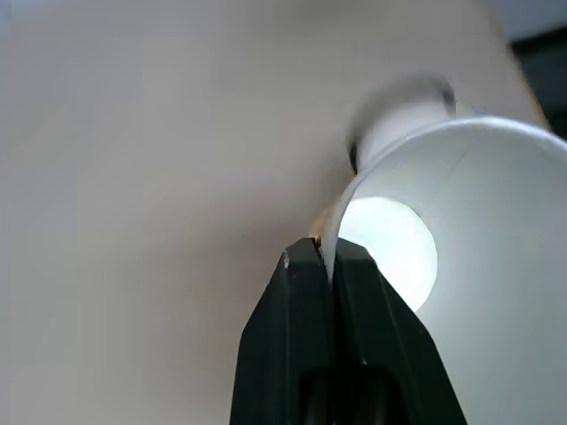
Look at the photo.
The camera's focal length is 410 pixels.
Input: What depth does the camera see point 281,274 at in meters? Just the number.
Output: 0.072
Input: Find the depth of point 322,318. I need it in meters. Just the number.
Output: 0.062
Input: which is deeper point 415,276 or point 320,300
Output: point 415,276
